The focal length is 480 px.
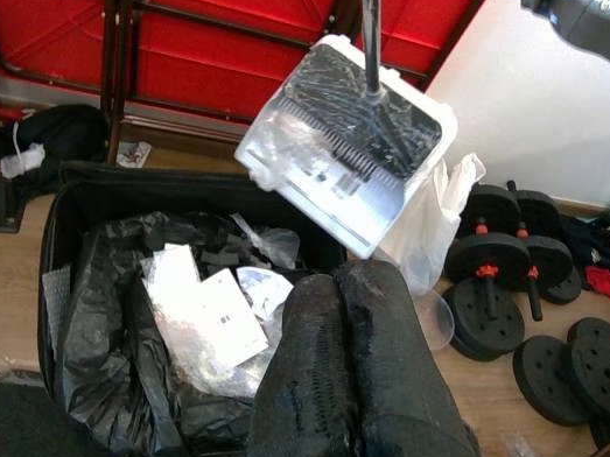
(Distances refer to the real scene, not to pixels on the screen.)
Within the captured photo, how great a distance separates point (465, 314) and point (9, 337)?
934 mm

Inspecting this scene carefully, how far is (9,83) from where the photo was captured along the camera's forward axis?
1.000 meters

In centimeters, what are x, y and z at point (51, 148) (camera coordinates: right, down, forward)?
(-52.8, -16.7, 98.7)

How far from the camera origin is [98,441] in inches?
24.41

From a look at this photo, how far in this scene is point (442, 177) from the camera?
108.2 cm

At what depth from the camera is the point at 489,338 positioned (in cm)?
109.1

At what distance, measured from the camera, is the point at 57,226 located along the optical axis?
69.6 cm

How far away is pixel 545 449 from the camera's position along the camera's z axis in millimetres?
1050

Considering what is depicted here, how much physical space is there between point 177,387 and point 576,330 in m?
1.039

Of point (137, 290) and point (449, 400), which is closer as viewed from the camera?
point (449, 400)

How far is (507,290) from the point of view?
1.281 m

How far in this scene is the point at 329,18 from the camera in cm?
85.1

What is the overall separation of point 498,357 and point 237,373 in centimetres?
69.4

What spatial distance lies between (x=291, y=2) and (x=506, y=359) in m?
0.953

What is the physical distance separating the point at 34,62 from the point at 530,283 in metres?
1.211

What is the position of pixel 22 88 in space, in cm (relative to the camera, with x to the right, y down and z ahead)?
(-60.5, -30.2, 100.9)

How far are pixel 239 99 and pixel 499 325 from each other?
79.6 centimetres

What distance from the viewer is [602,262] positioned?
1.413 metres

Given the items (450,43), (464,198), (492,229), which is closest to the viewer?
(450,43)

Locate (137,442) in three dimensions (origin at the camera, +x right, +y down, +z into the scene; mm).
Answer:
(-220, 281, 636)

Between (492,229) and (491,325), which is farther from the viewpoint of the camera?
(492,229)

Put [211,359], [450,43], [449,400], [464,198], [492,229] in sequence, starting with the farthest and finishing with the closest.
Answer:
[492,229]
[464,198]
[450,43]
[211,359]
[449,400]

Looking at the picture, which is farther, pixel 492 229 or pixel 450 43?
pixel 492 229
